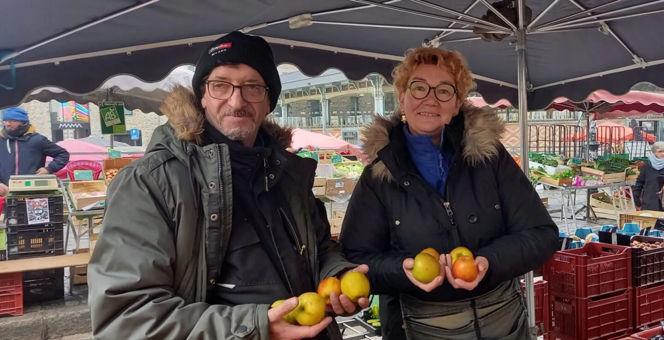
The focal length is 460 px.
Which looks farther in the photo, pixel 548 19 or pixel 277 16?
pixel 548 19

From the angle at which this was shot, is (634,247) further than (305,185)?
Yes

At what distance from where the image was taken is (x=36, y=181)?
5383mm

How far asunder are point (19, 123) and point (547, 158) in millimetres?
10266

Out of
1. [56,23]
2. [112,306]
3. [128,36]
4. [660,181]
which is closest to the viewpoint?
[112,306]

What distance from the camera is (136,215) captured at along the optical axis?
4.43ft

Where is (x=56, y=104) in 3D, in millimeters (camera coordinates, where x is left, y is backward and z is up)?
(16682, -27922, 3971)

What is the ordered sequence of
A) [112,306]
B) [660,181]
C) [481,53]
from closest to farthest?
[112,306] → [481,53] → [660,181]

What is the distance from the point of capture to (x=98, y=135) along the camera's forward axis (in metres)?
28.7

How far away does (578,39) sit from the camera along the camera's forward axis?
3768 mm

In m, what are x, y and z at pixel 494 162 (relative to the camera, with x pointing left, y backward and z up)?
(-0.77, -2.18, 0.03)

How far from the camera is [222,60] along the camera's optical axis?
5.60 ft

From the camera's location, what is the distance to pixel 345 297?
5.16 feet

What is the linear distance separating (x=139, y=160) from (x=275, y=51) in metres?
2.12

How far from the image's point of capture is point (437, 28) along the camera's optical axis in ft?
10.3

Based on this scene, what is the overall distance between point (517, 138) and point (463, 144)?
25.3 m

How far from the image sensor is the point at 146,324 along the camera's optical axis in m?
1.25

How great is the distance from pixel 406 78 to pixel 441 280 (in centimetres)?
107

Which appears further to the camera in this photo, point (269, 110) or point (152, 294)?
point (269, 110)

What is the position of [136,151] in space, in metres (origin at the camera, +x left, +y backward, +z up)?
(6.79, -15.98, 0.66)

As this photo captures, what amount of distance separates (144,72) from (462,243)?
2.45m

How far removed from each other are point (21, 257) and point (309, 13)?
4730 mm

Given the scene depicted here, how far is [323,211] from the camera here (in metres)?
2.07
